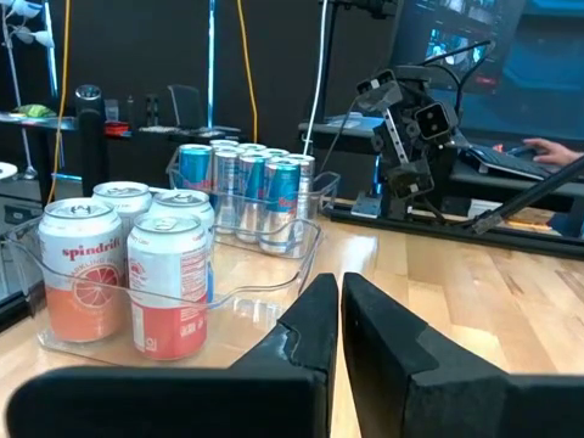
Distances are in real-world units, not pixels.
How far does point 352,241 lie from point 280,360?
636 mm

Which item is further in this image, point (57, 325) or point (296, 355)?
point (57, 325)

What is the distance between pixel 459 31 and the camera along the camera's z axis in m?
1.145

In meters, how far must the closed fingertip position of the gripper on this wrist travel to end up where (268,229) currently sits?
0.493

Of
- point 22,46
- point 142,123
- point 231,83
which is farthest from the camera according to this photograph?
point 22,46

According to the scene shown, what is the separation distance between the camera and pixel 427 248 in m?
0.686

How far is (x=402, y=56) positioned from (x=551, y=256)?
0.585 metres

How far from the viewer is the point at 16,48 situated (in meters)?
3.771

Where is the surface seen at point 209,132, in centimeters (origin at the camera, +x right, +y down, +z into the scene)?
(-49.6, -52.4, 238.2)

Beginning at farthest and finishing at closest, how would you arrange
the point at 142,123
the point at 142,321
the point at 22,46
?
1. the point at 22,46
2. the point at 142,123
3. the point at 142,321

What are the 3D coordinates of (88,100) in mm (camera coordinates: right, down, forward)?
(-1056, -614, 2031)

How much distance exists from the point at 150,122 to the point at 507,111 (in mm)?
2744

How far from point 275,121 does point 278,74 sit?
32.0cm

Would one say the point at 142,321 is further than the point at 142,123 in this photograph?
No

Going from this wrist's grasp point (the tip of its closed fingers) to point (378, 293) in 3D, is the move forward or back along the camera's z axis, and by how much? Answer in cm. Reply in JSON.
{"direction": "back", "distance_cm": 2.1}

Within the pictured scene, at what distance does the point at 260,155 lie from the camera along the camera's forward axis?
0.622 meters

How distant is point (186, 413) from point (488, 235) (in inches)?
31.48

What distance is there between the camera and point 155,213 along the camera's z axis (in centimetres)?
36.6

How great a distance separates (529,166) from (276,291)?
964 millimetres

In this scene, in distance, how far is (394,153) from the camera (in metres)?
0.591

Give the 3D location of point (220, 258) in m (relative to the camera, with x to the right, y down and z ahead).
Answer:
(-0.105, 0.058, 0.578)

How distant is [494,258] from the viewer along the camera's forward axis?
66.8cm

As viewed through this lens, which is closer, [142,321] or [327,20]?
[142,321]

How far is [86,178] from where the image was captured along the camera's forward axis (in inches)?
84.65

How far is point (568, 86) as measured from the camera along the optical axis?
3015 mm

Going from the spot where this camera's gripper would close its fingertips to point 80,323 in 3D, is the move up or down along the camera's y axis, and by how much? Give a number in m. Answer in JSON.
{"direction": "down", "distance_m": 0.072}

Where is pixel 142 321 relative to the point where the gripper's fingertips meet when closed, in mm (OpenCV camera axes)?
(-138, 68, 227)
